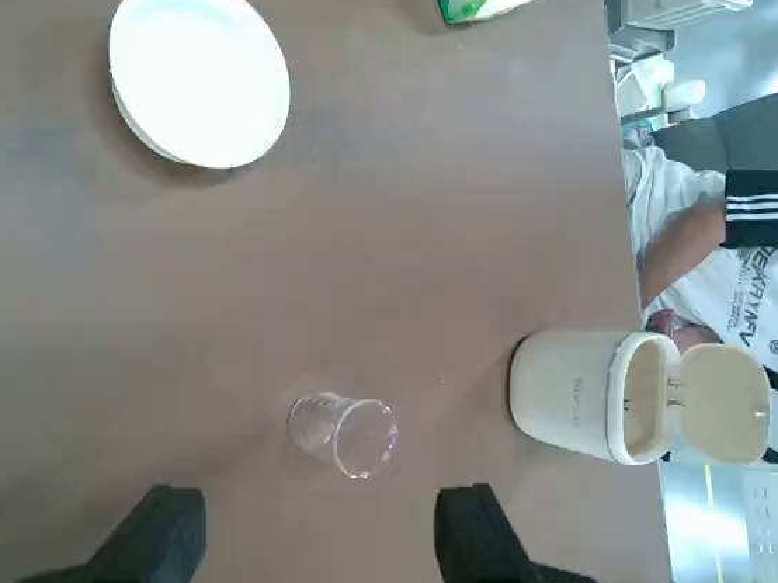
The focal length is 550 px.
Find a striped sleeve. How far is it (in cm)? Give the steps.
Pixel: (764, 200)
Opposite edges: (763, 170), (763, 245)
Size in pixels = 245 − 170 = 75 px
Real size ≈ 14.6 cm
Depth = focal length × real size / size in pixels = 550 × 14.6 / 75 = 107.1 cm
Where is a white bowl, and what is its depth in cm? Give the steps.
Pixel: (202, 90)
Opposite edges: (111, 75), (287, 75)
Size in pixels = 287 − 111 = 176 px
Real size ≈ 11.6 cm
Depth = focal length × real size / size in pixels = 550 × 11.6 / 176 = 36.2 cm
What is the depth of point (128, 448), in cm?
36.8
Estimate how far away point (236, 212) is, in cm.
40.9
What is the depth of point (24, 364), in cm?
32.9
